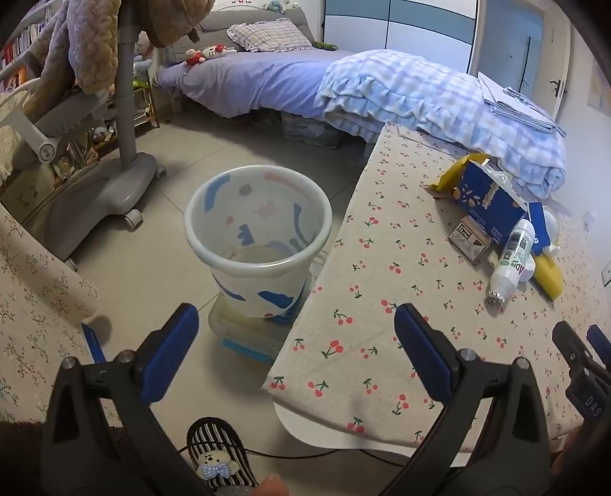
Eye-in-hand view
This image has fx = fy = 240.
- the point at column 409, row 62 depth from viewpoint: 434 millimetres
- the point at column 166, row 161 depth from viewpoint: 948 millimetres
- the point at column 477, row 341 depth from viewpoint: 168 millimetres
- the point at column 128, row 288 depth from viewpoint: 528 millimetres
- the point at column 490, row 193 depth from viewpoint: 198 millimetres
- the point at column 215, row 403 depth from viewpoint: 374 millimetres
